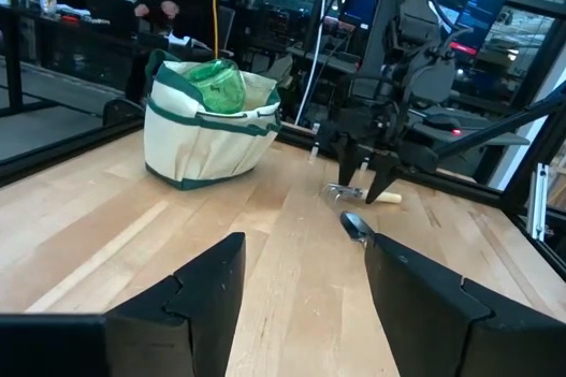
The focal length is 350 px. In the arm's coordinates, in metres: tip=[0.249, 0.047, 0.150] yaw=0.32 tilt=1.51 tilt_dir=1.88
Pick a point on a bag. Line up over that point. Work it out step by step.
Bag: at (206, 146)
Going straight down, the gripper lands: below the image
Gap right in the image ≈ -0.076 m
Gap up in the image ≈ 0.338 m
Image right, in the arm's axes = (cos(yaw), sin(yaw)) = (cos(0.32), sin(0.32)) = (0.949, 0.315)
Image up, in the arm's axes = (-sin(yaw), cos(yaw)) = (-0.315, 0.949)
Move = gap right · image right + gap up · image up = -0.076 · (0.949, 0.315) + 0.338 · (-0.315, 0.949) = (-0.179, 0.297) m
Goal = tip + move = (0.249, 0.047) + (-0.179, 0.297) = (0.070, 0.344) m
Distance to move = √((-0.179)² + 0.297²) = 0.347 m
Lined up before the move (within 0.02 m)? 0.347 ≥ 0.02, so no
